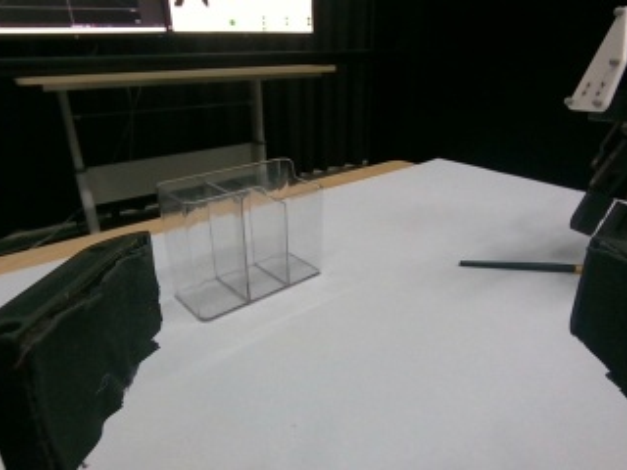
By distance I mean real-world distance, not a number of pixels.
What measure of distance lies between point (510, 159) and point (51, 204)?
6.680ft

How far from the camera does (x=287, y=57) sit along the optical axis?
4.363 ft

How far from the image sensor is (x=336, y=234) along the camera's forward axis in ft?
1.636

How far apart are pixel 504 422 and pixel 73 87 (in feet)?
3.985

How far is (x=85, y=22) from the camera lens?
1.459 meters

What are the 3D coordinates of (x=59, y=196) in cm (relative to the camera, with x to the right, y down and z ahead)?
(-122.6, -18.5, 208.2)

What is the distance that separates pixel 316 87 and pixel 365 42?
422 millimetres

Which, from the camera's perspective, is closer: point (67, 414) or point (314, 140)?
point (67, 414)

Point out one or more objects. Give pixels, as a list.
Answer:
- clear plastic compartment box (243, 235)

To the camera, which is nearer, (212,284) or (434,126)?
(212,284)

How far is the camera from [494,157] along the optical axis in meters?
1.440

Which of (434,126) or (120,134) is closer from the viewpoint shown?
(434,126)

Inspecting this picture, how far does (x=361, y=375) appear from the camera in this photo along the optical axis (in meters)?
0.286

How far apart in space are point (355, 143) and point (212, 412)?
275.2cm

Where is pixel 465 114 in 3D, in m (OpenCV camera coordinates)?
(0.537, -0.425, 1.484)

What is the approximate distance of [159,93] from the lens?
6.321 ft

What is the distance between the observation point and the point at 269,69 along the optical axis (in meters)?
1.324

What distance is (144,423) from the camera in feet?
0.822
